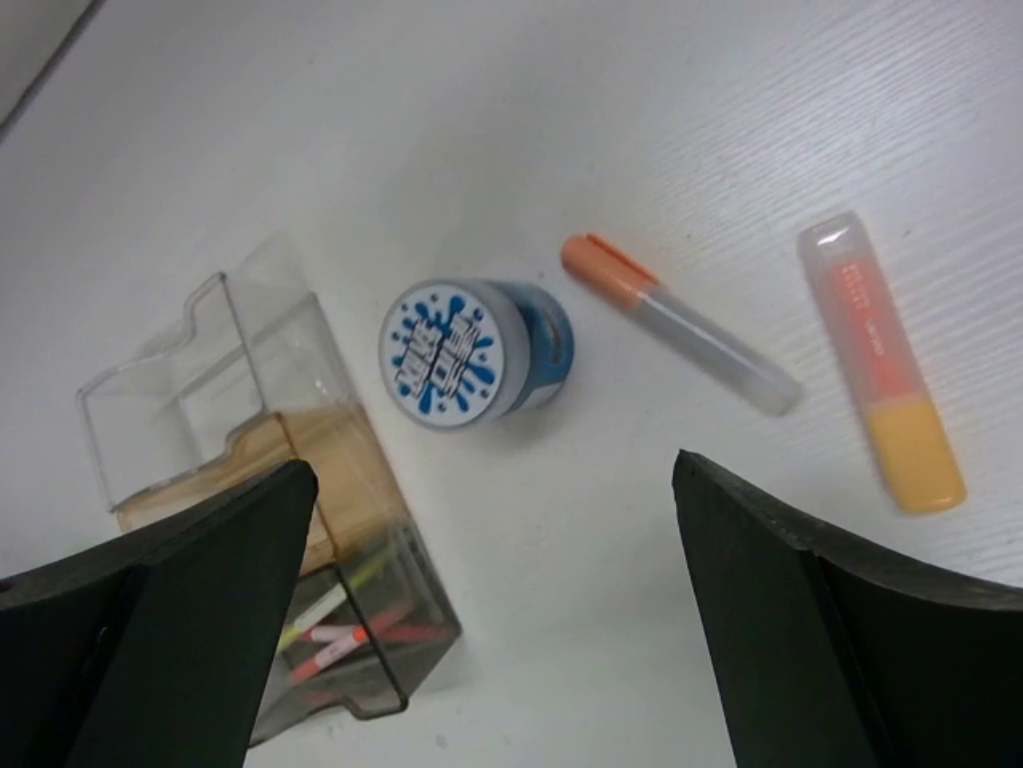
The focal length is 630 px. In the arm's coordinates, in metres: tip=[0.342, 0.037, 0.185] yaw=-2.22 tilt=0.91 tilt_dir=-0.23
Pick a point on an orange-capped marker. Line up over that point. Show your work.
Orange-capped marker: at (680, 320)
Where the gripper would land: (665, 409)
Gap right in the image ≈ 0.008 m
Gap up in the image ≈ 0.040 m
Image right, in the arm's axes = (cos(yaw), sin(yaw)) = (cos(-2.22), sin(-2.22)) = (-0.605, -0.797)
Image up, in the arm's axes = (-sin(yaw), cos(yaw)) = (0.797, -0.605)
Move = gap right × image right + gap up × image up = 0.008 × (-0.605, -0.797) + 0.040 × (0.797, -0.605) = (0.027, -0.031) m
Target = tip + move = (0.342, 0.037) + (0.027, -0.031) = (0.369, 0.006) m
Distance to move = √(0.027² + (-0.031)²) = 0.041 m
Lined up already (within 0.02 m)? 0.041 ≥ 0.02, so no
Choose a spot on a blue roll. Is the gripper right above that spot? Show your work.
Blue roll: at (473, 354)
Where the gripper would land: (665, 409)
Gap right in the image ≈ -0.059 m
Gap up in the image ≈ 0.026 m
Image right, in the arm's axes = (cos(yaw), sin(yaw)) = (cos(-2.22), sin(-2.22)) = (-0.605, -0.797)
Image up, in the arm's axes = (-sin(yaw), cos(yaw)) = (0.797, -0.605)
Move = gap right × image right + gap up × image up = -0.059 × (-0.605, -0.797) + 0.026 × (0.797, -0.605) = (0.056, 0.031) m
Target = tip + move = (0.342, 0.037) + (0.056, 0.031) = (0.398, 0.068) m
Distance to move = √(0.056² + 0.031²) = 0.064 m
Lined up (within 0.02 m)? 0.064 ≥ 0.02, so no
